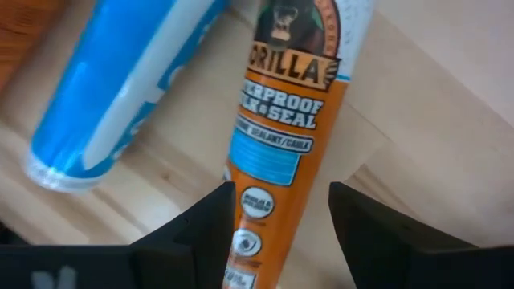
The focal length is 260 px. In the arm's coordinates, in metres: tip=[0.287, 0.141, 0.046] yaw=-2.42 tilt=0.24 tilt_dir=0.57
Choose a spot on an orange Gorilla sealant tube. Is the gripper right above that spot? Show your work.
Orange Gorilla sealant tube: at (276, 137)
Going straight down, the gripper lands at: (286, 177)
Offset right in the image ≈ -0.005 m
Offset up in the image ≈ 0.019 m
Image right, in the arm's axes = (cos(yaw), sin(yaw)) = (cos(-2.42), sin(-2.42)) = (-0.751, -0.661)
Image up, in the arm's axes = (-sin(yaw), cos(yaw)) = (0.661, -0.751)
Move = offset right · image right + offset up · image up = -0.005 · (-0.751, -0.661) + 0.019 · (0.661, -0.751) = (0.016, -0.011) m
Goal = tip + move = (0.287, 0.141) + (0.016, -0.011) = (0.303, 0.130) m
Distance to move = √(0.016² + (-0.011)²) = 0.019 m
Lined up (within 0.02 m)? 0.019 < 0.02, so yes
